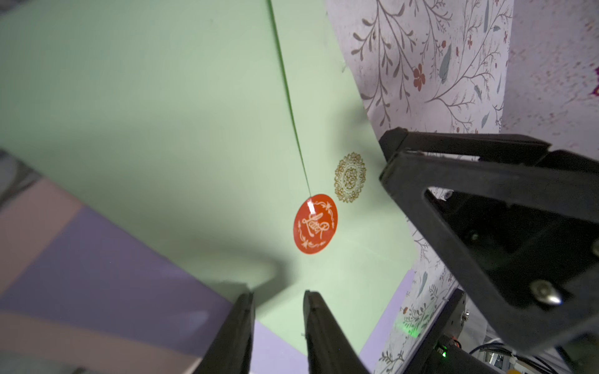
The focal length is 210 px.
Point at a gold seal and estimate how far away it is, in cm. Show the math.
Location: (349, 177)
Edges: (348, 202), (351, 152)
Size in pixels = sqrt((351 - 348)^2 + (202 - 152)^2) = 50 px
Real size: about 2.5 cm
Depth = focal length * real size / size in pixels = 210 * 2.5 / 50 = 10.5 cm
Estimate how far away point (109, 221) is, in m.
0.056
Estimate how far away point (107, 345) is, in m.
0.064
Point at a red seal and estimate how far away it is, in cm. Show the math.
Location: (316, 223)
Edges: (310, 254), (321, 194)
Size in pixels = sqrt((321 - 310)^2 + (254 - 194)^2) = 61 px
Real size: about 2.7 cm
Depth = focal length * real size / size in pixels = 210 * 2.7 / 61 = 9.3 cm
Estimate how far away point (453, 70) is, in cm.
18.7
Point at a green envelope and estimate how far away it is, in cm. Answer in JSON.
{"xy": [162, 113], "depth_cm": 6.0}
